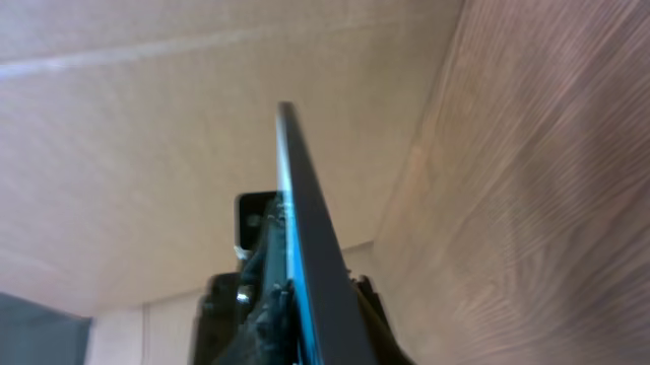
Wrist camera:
The spot at <518, 118> is at a depth of 35 centimeters.
The photo places the spot at <304, 124> at a depth of 47 centimeters.
From where the picture was taken, the spot at <291, 18> is about 34 centimeters away.
